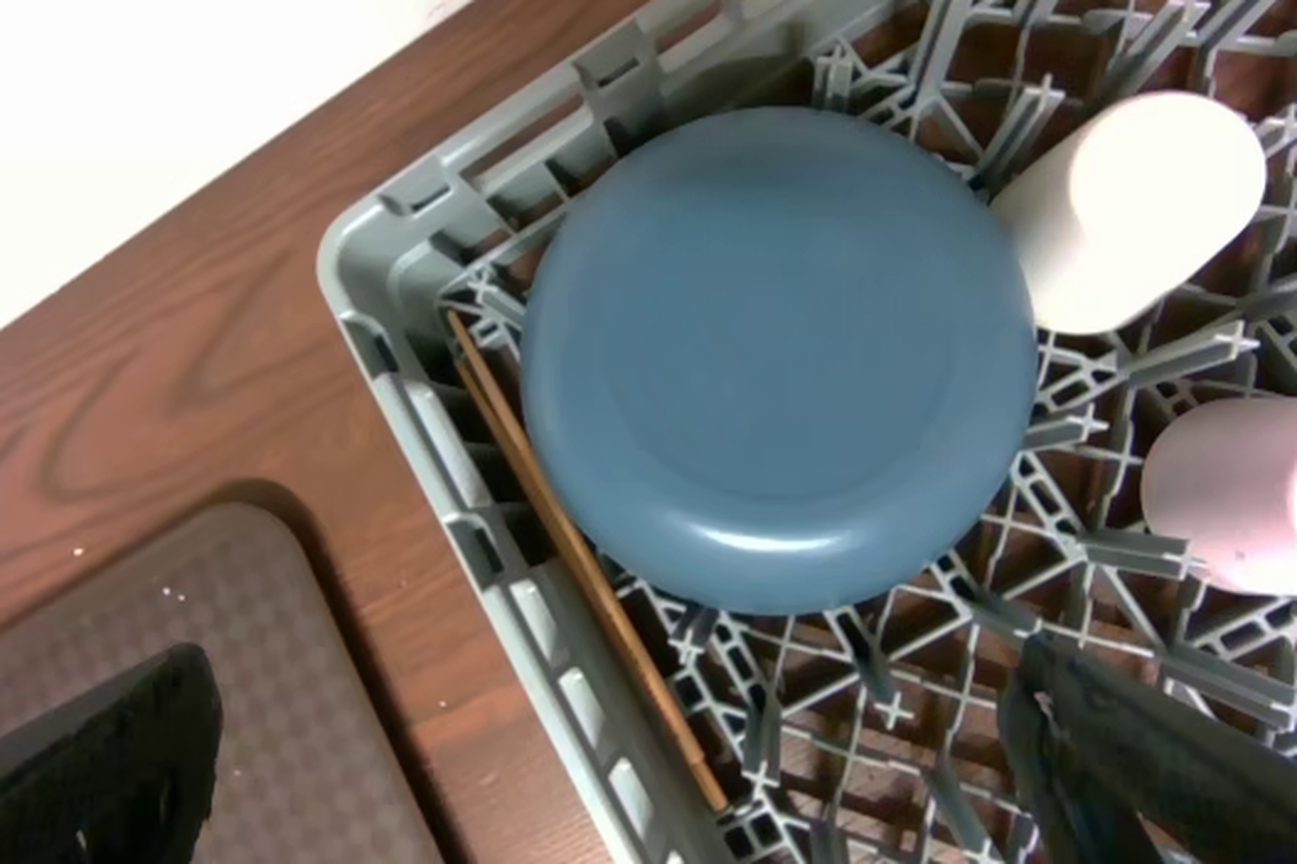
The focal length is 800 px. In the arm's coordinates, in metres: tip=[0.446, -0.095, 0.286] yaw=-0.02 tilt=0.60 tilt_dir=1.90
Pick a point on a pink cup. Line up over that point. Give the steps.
Pink cup: pixel (1271, 468)
Going straight down, the gripper lands at: (724, 586)
Gap right in the image ~ 0.172 m
Gap up in the image ~ 0.040 m
Image right, in the arm's axes = (cos(yaw), sin(yaw)) = (cos(-0.02), sin(-0.02)) = (1.000, -0.020)
Image up, in the arm's axes = (-sin(yaw), cos(yaw)) = (0.020, 1.000)
Move = gap right * image right + gap up * image up = 0.172 * (1.000, -0.020) + 0.040 * (0.020, 1.000) = (0.173, 0.037) m
Target = tip + move = (0.446, -0.095) + (0.173, 0.037) = (0.619, -0.058) m
Length of the move = sqrt(0.173**2 + 0.037**2) = 0.177 m
Already lined up (within 0.02 m)? 0.177 >= 0.02, so no
